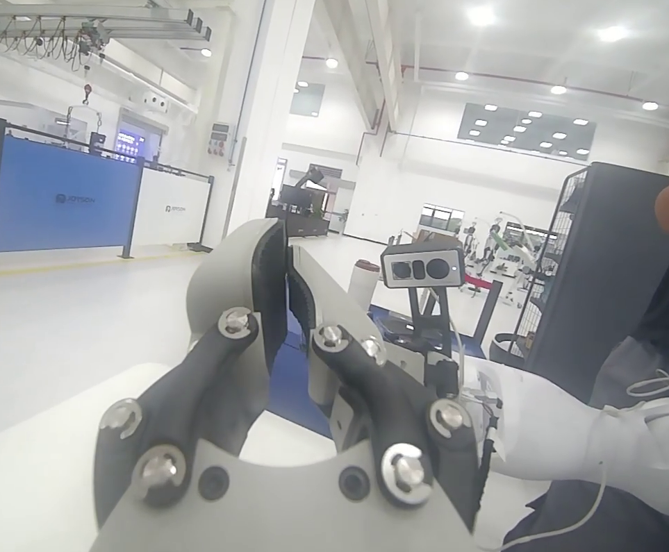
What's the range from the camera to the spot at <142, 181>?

around 338.2 centimeters

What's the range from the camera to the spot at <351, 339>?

around 9.0 centimeters

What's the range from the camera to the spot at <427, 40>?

around 591.0 centimeters

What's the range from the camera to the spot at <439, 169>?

around 728.7 centimeters

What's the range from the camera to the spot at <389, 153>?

around 743.4 centimeters

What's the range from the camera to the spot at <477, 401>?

around 32.5 centimeters

